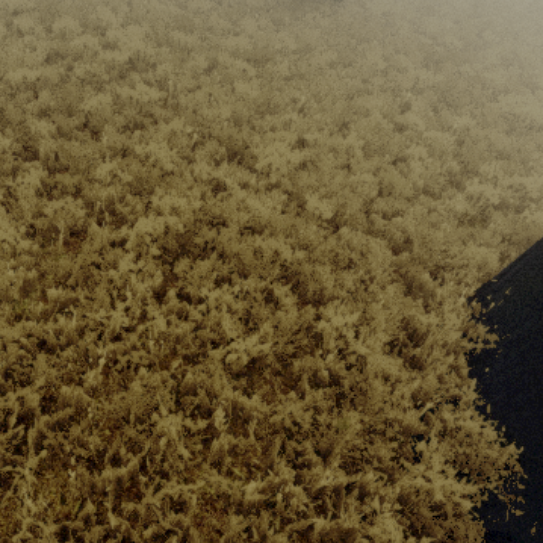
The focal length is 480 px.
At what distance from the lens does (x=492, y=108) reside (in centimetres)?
1096

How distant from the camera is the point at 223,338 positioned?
213 inches

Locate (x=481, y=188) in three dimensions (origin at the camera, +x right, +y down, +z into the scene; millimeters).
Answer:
(3438, -1459, 8483)

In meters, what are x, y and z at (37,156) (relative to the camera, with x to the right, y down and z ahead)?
(-3.62, -1.76, 6.87)

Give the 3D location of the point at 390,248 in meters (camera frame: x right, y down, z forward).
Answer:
(1.73, -0.40, 7.57)

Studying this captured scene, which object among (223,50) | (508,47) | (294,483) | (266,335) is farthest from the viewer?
(508,47)

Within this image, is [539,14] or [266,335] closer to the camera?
[266,335]

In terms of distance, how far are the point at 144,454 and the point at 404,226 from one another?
16.3 ft

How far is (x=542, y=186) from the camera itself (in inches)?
368

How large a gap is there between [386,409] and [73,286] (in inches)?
141

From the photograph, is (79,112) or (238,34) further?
(238,34)

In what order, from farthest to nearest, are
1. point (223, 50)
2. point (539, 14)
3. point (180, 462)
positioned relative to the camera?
1. point (539, 14)
2. point (223, 50)
3. point (180, 462)

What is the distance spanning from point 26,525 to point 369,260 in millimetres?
4787

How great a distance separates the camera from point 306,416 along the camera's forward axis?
4830 millimetres

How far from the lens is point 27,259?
5261 mm

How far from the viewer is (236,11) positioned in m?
12.1

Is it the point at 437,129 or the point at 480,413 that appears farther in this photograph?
the point at 437,129

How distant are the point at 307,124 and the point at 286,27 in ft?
19.3

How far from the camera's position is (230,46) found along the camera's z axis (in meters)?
10.5

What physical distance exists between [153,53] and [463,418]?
830cm

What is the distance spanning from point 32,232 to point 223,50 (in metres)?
6.36

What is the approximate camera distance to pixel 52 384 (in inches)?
177

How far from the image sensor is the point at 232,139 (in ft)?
25.6
